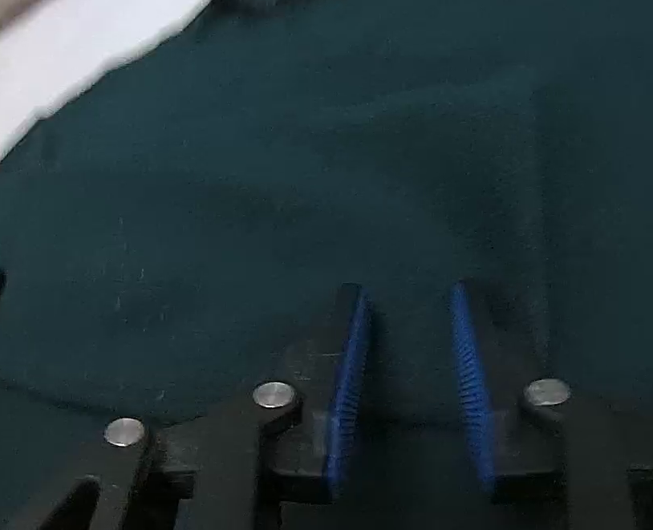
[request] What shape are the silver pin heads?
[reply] Round
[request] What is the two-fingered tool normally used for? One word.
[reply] Gripping
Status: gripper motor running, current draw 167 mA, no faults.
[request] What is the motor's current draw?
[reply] 167 mA
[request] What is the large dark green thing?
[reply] A piece of fabric
[request] What's the depth to point x=543, y=448?
[reply] Around 7.1 centimeters
